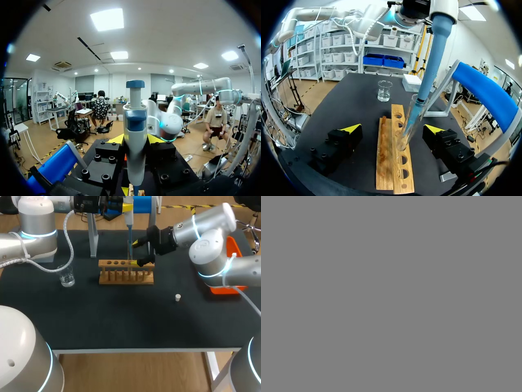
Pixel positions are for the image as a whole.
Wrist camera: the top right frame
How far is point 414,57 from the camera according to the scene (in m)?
2.03

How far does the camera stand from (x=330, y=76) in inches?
67.41

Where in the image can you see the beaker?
(384, 90)

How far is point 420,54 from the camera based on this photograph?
2012 mm

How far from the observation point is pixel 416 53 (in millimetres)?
1609

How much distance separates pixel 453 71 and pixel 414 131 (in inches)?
10.14

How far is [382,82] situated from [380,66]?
1.41 metres

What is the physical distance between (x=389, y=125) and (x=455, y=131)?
305 mm

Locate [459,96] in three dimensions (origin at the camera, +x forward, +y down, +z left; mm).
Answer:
(1185, 20, -1164)

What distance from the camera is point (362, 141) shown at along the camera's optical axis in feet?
0.73

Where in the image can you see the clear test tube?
[408,130]

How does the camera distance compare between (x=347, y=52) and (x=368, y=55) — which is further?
(x=368, y=55)

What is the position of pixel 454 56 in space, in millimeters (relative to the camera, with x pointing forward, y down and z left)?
(2050, -1251, -1962)

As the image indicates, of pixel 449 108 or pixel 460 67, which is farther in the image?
pixel 449 108

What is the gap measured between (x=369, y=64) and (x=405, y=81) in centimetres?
137.0

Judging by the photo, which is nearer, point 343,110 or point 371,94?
point 343,110

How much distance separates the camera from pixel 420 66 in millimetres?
2192

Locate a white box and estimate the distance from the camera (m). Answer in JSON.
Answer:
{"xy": [413, 83], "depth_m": 0.489}

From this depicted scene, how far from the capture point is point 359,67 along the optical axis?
1705 millimetres

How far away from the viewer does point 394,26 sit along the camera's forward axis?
1.30 meters
